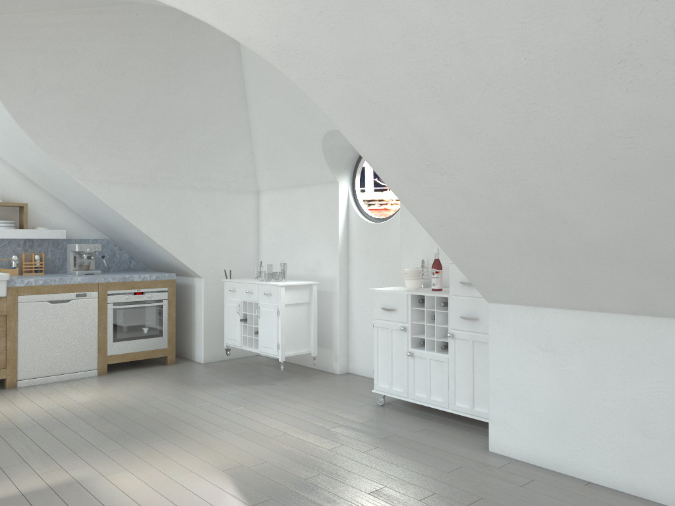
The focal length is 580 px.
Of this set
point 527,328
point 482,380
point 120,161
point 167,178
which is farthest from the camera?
point 167,178

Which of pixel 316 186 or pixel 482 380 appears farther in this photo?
pixel 316 186

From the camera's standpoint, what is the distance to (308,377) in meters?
5.57

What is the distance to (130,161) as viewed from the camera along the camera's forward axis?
18.4 ft

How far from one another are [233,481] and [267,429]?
0.87 m

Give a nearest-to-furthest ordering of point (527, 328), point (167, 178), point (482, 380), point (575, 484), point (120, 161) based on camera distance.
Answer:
point (575, 484) < point (527, 328) < point (482, 380) < point (120, 161) < point (167, 178)

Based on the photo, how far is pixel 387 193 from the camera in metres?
42.5

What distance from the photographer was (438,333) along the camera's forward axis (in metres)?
4.19

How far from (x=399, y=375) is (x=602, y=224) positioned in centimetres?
233

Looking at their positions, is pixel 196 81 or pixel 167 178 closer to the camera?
pixel 196 81

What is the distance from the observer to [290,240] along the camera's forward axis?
6.29 metres

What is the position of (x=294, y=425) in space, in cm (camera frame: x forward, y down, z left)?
(408, 133, 30)

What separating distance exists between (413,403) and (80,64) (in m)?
3.67

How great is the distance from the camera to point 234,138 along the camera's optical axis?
5830 millimetres

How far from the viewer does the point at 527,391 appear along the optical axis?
11.1 ft

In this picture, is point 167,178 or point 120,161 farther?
point 167,178

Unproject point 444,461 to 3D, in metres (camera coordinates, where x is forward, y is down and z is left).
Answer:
(3.41, 1.32, -0.62)

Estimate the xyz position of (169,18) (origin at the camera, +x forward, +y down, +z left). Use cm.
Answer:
(433, -161, 125)

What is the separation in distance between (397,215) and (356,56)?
308 cm

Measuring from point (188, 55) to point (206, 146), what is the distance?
1219 millimetres

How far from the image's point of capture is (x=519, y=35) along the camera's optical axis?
1882 millimetres

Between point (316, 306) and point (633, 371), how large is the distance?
3.15m

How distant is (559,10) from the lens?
5.72 feet
